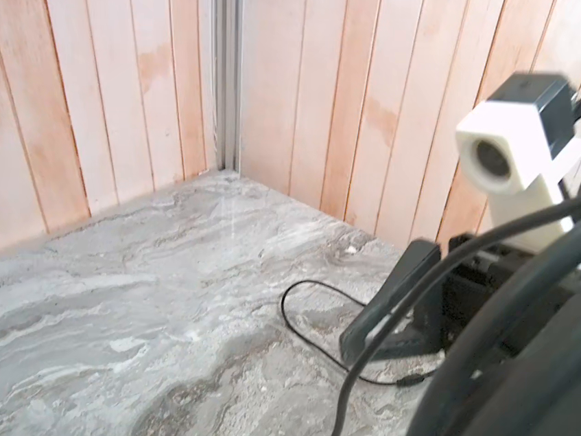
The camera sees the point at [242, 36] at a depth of 0.911 m.
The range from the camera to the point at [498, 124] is 0.184 m.
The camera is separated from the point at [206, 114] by 0.949 m.
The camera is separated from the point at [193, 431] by 0.467 m.
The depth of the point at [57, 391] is 0.504 m.
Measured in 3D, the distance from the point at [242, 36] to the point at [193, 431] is 0.660 m.
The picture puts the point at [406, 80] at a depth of 0.763 m.
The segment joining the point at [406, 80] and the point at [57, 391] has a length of 0.611 m.
